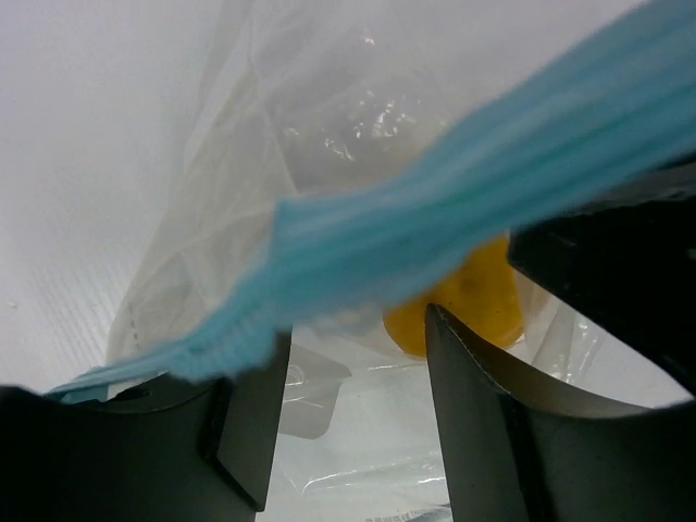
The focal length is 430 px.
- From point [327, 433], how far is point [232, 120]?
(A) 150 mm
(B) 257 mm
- A
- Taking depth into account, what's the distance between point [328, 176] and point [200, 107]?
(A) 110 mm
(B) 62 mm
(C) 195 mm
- B
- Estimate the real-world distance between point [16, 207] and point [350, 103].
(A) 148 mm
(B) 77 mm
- A
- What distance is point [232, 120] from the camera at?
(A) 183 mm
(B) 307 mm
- A
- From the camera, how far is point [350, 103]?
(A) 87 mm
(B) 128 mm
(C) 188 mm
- C
